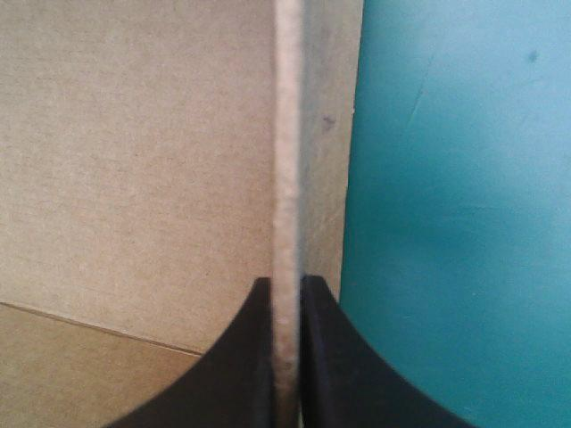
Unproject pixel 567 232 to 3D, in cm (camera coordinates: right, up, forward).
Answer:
(9.9, -1.4, 15.6)

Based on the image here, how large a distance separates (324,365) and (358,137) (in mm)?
113

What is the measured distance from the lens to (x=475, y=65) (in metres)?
0.158

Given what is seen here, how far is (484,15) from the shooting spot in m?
0.155

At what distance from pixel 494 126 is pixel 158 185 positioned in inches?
5.12

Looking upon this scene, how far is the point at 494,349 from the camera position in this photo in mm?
171

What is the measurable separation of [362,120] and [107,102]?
0.340ft

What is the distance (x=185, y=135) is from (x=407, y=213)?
0.303 feet

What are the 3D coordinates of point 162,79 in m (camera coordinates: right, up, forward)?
(-0.047, 0.044, 0.172)

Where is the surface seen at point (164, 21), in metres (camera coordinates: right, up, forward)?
(-0.046, 0.065, 0.169)

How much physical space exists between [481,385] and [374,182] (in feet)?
0.295

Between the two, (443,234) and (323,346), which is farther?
(443,234)

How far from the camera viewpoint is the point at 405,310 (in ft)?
0.589

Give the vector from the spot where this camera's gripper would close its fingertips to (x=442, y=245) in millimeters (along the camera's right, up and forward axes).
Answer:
(59, 12, 48)

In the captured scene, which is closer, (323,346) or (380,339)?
(323,346)

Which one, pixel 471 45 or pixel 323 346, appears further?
pixel 471 45

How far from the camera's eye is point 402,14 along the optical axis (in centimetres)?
16.3

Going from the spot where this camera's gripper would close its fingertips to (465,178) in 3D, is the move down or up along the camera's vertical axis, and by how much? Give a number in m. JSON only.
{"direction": "up", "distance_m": 0.038}

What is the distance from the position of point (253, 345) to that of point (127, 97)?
130 mm

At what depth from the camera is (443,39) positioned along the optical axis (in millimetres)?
160

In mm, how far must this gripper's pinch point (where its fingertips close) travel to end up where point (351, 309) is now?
72

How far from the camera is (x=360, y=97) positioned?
17.3cm

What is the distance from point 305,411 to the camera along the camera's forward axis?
0.314 feet

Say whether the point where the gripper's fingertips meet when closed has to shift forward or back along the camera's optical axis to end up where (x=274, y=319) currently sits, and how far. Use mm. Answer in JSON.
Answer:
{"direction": "back", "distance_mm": 28}

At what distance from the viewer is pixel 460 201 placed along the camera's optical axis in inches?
6.54
